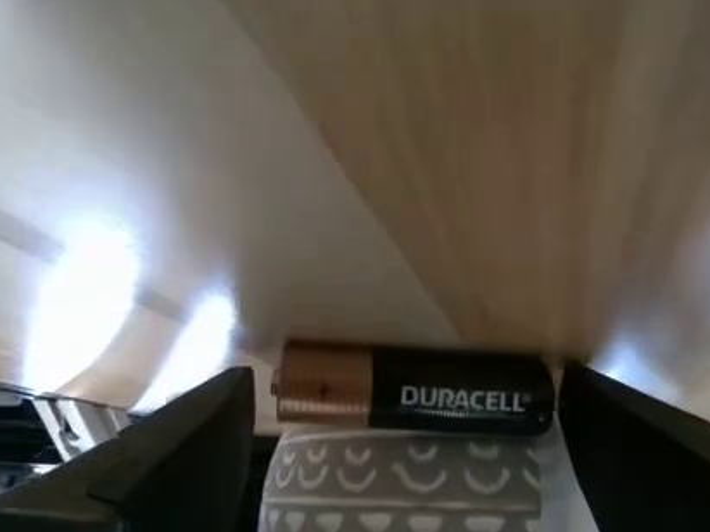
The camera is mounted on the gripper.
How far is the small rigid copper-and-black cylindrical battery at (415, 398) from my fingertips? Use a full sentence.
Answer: The Euclidean distance from the gripper fingertips to the small rigid copper-and-black cylindrical battery at (415, 398) is 0.9 cm.
